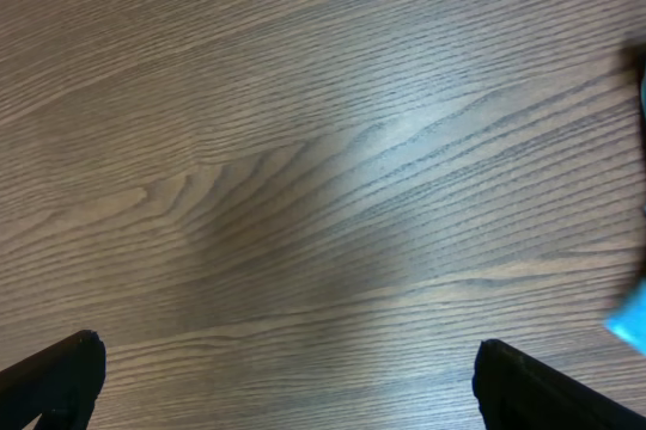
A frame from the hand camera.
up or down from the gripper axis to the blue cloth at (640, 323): Down.
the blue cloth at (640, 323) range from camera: 0.265 m.
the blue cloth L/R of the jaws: Right.
